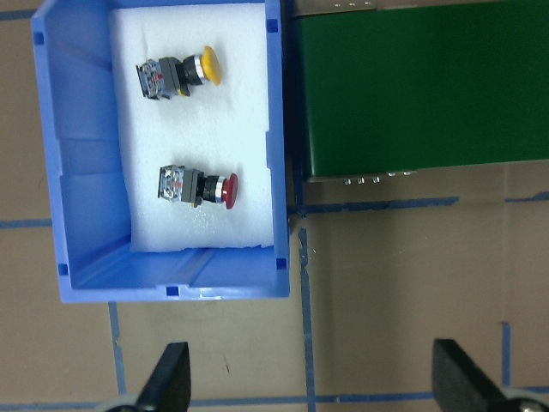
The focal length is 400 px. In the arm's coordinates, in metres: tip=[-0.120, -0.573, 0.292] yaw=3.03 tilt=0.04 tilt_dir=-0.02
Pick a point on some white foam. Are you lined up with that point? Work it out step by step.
White foam: pixel (210, 132)
Spot straight below the gripper: (299, 231)
Offset right in the picture ≈ -0.095 m
Offset up in the picture ≈ 0.108 m
Picture right, in the arm's axes = (cos(yaw), sin(yaw)) = (cos(3.03), sin(3.03)) = (-0.994, 0.111)
Picture up, in the arm's axes = (-sin(yaw), cos(yaw)) = (-0.111, -0.994)
Move = offset right × picture right + offset up × picture up = -0.095 × (-0.994, 0.111) + 0.108 × (-0.111, -0.994) = (0.082, -0.118) m
New position = tip + move = (-0.120, -0.573) + (0.082, -0.118) = (-0.038, -0.691) m
Distance to move = √(0.082² + (-0.118)²) = 0.144 m
Lined up (within 0.02 m)? 0.144 ≥ 0.02, so no
